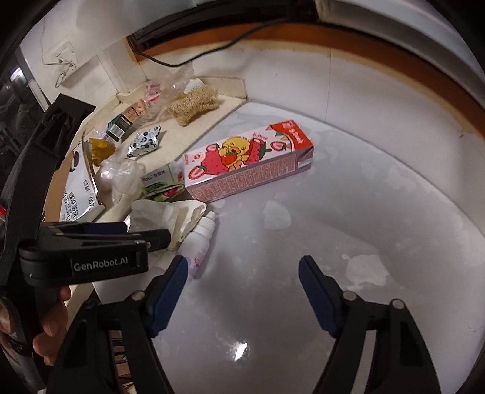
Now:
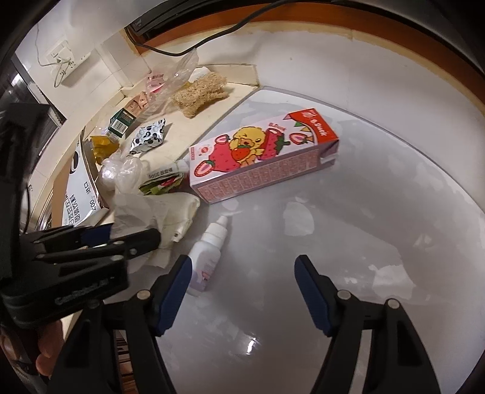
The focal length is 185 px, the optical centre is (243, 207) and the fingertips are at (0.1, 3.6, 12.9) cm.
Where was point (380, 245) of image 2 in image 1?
[356, 242]
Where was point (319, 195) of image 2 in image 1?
[297, 196]
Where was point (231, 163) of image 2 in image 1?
[221, 168]
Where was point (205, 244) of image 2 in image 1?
[196, 234]
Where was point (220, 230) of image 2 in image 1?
[210, 223]
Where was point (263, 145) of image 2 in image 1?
[248, 152]
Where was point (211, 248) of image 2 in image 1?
[201, 238]
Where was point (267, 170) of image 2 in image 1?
[252, 173]
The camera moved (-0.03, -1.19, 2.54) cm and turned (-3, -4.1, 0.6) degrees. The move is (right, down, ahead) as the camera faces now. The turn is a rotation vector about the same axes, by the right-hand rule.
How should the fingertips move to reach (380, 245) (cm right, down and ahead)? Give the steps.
In image 1: (356, 242)
Lens distortion: too large to triangulate
Estimated depth ≈ 12.6 cm
Right of the camera ≈ 12.0 cm
Down from the camera ≈ 3.3 cm
From the fingertips = (right, down, depth) − fingertips = (12.0, 3.3, 12.6) − (0.1, 3.6, 12.9) = (11.9, -0.3, -0.3) cm
Between the fingers? no
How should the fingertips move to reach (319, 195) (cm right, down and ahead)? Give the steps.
In image 1: (297, 196)
Lens distortion: too large to triangulate
Estimated depth ≈ 16.1 cm
Right of the camera ≈ 7.0 cm
Down from the camera ≈ -1.2 cm
From the fingertips = (right, down, depth) − fingertips = (7.0, -1.2, 16.1) − (0.1, 3.6, 12.9) = (6.9, -4.8, 3.2) cm
Between the fingers? no
